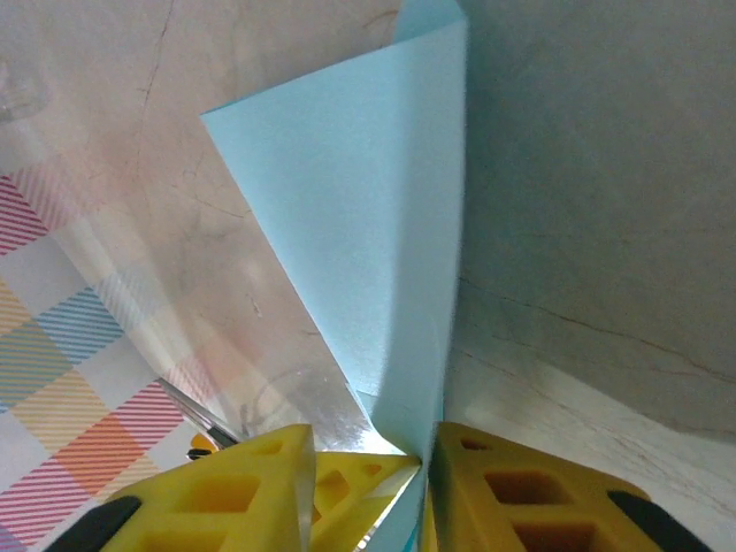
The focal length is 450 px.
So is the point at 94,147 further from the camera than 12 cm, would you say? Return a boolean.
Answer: true
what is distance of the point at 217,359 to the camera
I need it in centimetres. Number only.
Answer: 30.4
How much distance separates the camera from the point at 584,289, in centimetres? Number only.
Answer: 7.6
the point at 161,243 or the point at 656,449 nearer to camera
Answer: point at 656,449
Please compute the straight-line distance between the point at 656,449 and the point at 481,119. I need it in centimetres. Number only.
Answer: 7.0
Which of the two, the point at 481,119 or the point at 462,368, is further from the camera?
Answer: point at 462,368
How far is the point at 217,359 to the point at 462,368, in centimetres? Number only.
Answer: 22.9
